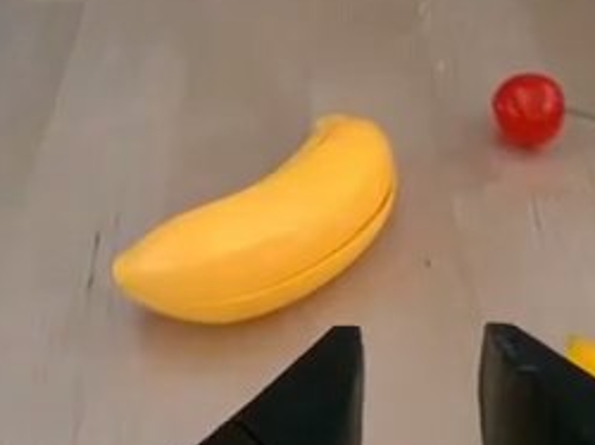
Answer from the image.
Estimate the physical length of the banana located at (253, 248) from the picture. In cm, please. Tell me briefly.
That's around 8.1 cm.
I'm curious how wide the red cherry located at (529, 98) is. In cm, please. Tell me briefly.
Close to 2.4 cm.
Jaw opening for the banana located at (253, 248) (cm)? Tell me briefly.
3.4 cm or so.
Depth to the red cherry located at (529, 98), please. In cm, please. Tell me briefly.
Its depth is about 26.3 cm.
